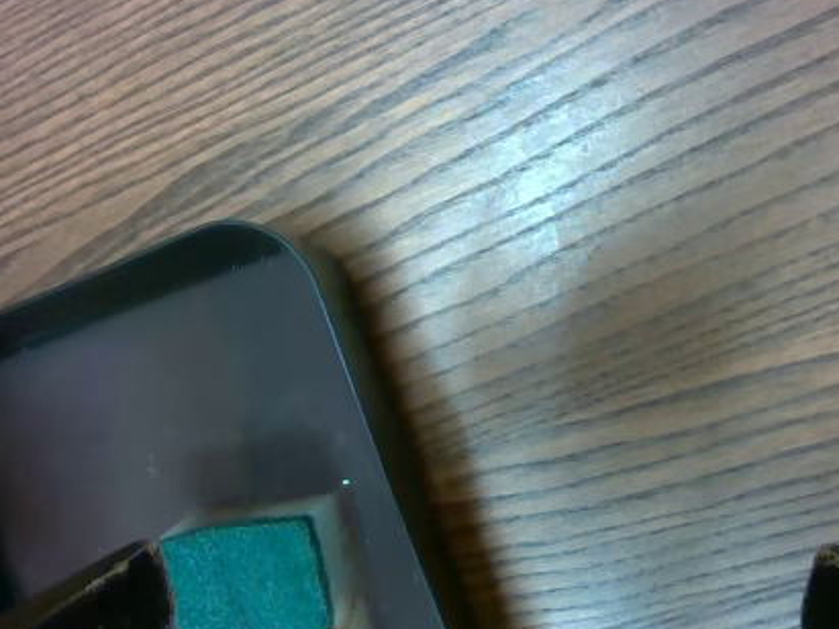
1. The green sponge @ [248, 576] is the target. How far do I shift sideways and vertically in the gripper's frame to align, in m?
left by 0.074 meters / down by 0.083 meters
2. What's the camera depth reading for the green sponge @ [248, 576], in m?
0.206 meters
